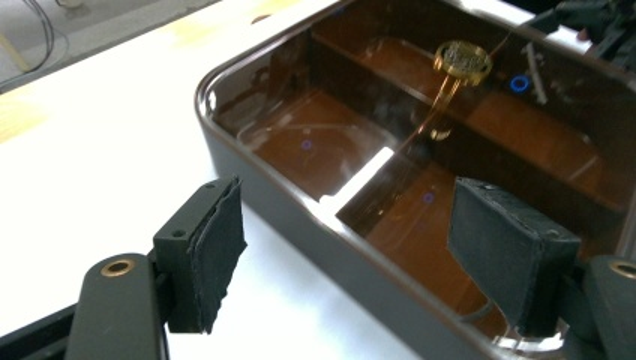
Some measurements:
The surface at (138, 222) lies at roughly 8.7 inches from the camera.
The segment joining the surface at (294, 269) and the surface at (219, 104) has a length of 4.9 inches.
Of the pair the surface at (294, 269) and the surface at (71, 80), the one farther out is the surface at (71, 80).
